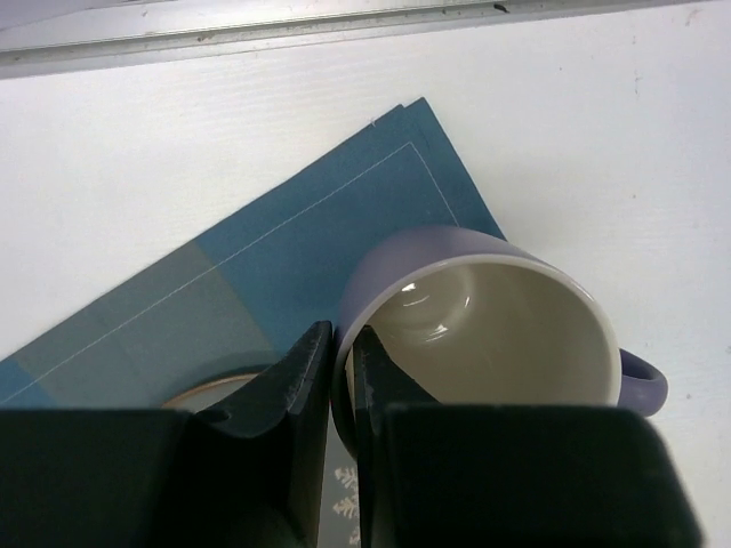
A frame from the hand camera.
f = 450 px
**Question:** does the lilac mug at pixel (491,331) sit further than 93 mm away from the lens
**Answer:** Yes

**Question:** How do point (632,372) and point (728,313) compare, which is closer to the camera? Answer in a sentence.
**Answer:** Between point (632,372) and point (728,313), the one more in the foreground is point (632,372).

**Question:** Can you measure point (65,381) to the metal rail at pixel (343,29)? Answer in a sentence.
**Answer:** Point (65,381) and the metal rail at pixel (343,29) are 274 mm apart.

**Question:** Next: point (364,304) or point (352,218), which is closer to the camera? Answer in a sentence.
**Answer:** Looking at point (364,304) and point (352,218), what sits nearer the lens is point (364,304).

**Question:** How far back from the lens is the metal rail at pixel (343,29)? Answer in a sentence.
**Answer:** The camera is separated from the metal rail at pixel (343,29) by 263 mm.

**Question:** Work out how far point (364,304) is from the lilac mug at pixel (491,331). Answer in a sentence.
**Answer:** Point (364,304) and the lilac mug at pixel (491,331) sit about 90 mm from each other.

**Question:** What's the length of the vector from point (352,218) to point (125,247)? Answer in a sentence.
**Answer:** Measured in 3D, the distance from point (352,218) to point (125,247) is 140 mm.

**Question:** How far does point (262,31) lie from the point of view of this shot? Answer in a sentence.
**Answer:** Relative to the camera, point (262,31) sits at a depth of 263 mm.

